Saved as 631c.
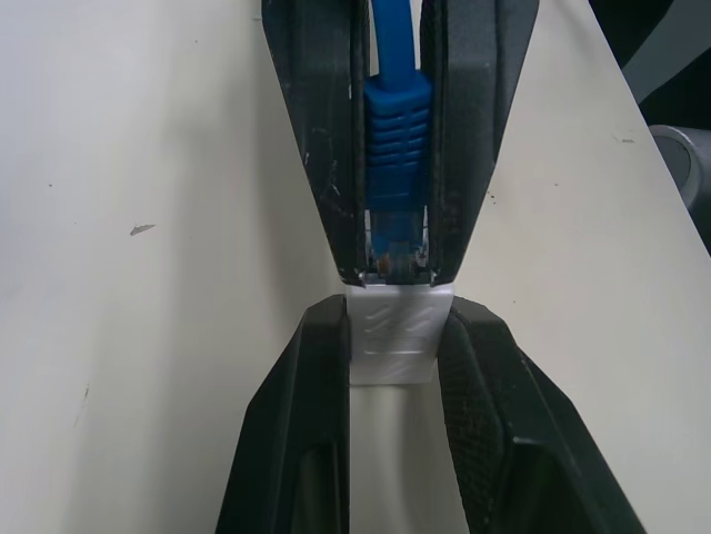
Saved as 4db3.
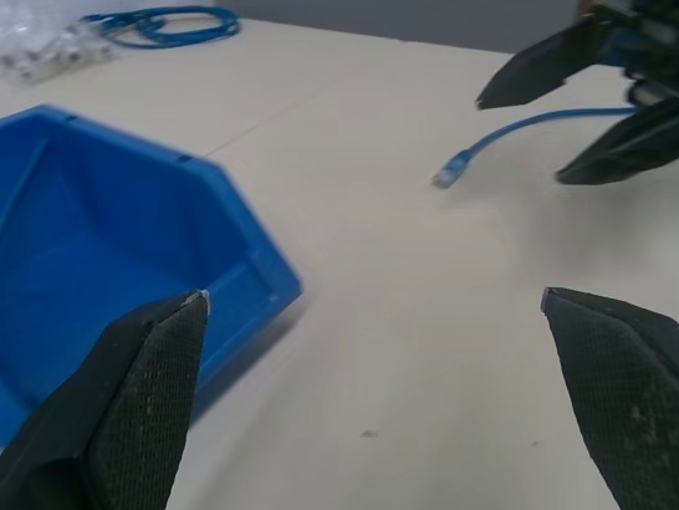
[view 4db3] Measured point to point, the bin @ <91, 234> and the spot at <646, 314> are 288 mm apart.
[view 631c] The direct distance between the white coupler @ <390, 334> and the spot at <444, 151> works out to 38 mm.
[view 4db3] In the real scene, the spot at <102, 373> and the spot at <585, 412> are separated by 79 mm, point to point.
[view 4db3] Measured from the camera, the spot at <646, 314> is 77 mm away.
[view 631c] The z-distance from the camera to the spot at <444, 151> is 61 mm.
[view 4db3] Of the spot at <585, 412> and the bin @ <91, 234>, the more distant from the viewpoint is the bin @ <91, 234>.
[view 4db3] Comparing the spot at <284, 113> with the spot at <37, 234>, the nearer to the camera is the spot at <37, 234>.
